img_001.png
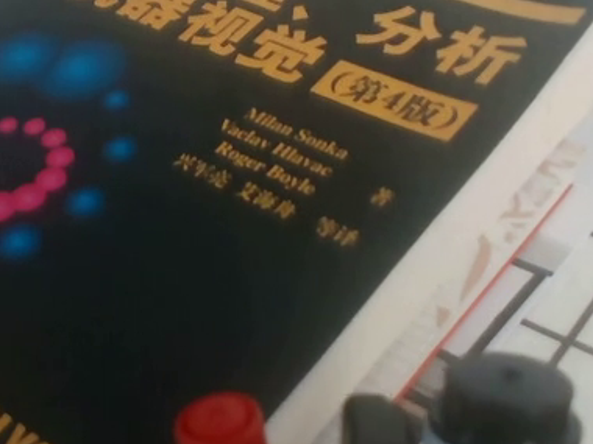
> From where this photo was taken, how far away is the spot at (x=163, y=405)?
~0.190 m
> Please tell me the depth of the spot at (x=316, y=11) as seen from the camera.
~0.276 m
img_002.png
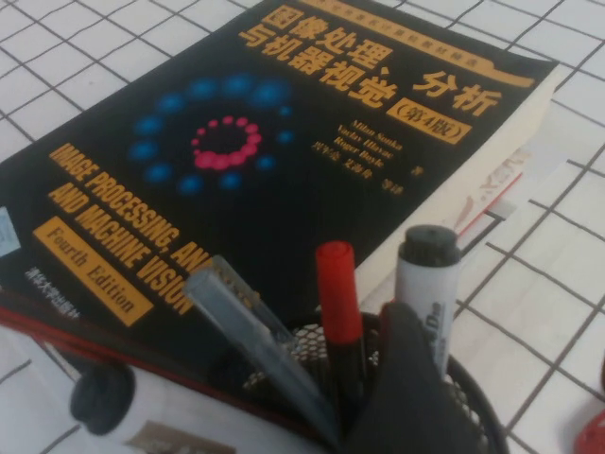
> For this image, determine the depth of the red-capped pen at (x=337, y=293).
~0.137 m
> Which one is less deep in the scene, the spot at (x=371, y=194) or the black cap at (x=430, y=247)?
the black cap at (x=430, y=247)
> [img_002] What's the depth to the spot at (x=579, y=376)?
~0.256 m
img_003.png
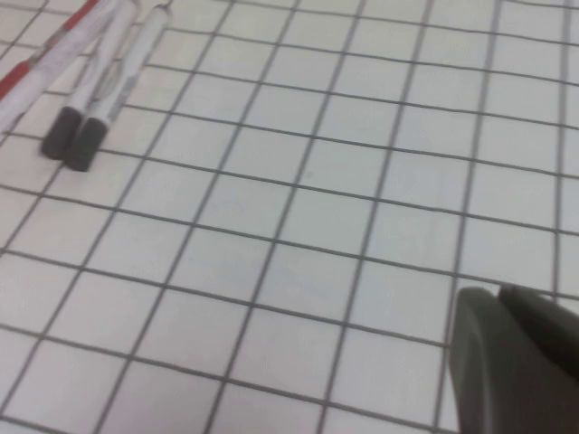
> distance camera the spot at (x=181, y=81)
~0.365 m
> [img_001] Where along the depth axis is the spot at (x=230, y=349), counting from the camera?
~0.198 m
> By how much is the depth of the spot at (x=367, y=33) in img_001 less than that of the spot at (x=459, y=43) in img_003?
0.105 m
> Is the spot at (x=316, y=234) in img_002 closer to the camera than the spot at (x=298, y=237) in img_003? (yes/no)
yes
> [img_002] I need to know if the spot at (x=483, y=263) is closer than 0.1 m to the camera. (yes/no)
no
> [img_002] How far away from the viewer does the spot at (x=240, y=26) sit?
~0.353 m
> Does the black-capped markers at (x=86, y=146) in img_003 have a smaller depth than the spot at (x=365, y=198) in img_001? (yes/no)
no
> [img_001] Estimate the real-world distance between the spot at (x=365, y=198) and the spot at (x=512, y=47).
~0.065 m
